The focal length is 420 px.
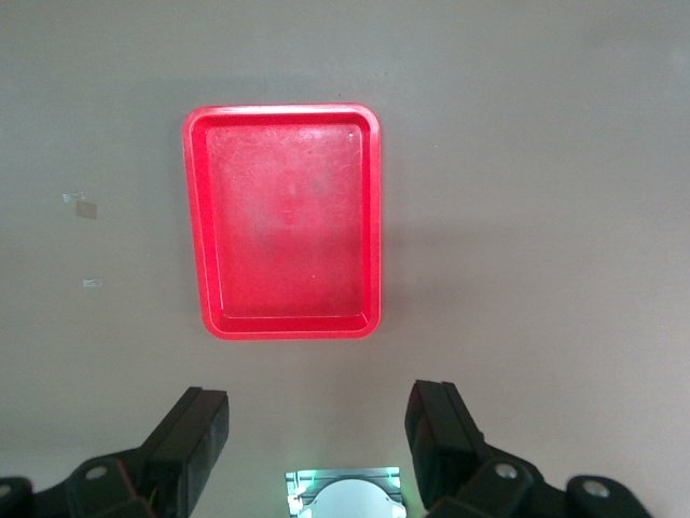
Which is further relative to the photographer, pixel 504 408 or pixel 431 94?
pixel 504 408

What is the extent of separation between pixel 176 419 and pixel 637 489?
2.813 feet

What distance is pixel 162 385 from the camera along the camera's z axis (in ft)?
2.234

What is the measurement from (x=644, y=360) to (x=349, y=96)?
24.25 inches

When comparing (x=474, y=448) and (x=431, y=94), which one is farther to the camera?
(x=431, y=94)

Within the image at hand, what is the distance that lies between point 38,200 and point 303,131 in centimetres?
40.3

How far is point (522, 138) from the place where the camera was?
1.892 feet

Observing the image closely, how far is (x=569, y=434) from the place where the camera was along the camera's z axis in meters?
0.699

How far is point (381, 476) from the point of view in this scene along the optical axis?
0.720 m

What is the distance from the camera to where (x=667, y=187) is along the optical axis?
592mm

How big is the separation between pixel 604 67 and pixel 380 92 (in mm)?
301

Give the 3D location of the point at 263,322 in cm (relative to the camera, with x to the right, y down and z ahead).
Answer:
(-12.9, 9.4, 64.0)

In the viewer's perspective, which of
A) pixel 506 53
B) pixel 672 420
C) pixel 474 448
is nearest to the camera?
pixel 474 448

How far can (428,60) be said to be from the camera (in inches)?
21.74

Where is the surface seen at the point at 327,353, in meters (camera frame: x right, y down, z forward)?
(-0.032, 0.147, 0.663)

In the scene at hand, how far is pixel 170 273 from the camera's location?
63.2cm

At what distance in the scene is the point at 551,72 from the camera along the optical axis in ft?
1.819

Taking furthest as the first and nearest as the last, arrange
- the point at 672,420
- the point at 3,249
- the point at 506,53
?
1. the point at 672,420
2. the point at 3,249
3. the point at 506,53

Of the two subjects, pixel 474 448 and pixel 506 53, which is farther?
pixel 506 53

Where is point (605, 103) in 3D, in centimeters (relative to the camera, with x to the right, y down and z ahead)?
(35.1, -21.5, 56.4)

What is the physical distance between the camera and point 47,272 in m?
0.633

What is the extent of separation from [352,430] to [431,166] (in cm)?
44.6

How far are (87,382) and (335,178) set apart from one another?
526mm
